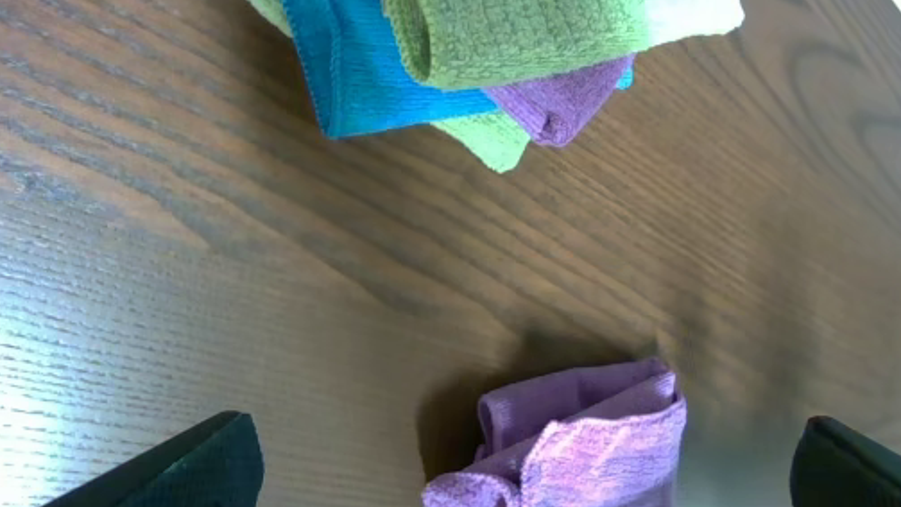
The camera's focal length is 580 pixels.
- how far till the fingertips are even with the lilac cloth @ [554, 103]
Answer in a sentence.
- That'd be 0.144 m.
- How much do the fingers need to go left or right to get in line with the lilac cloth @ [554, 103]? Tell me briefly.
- Roughly 0.013 m right.
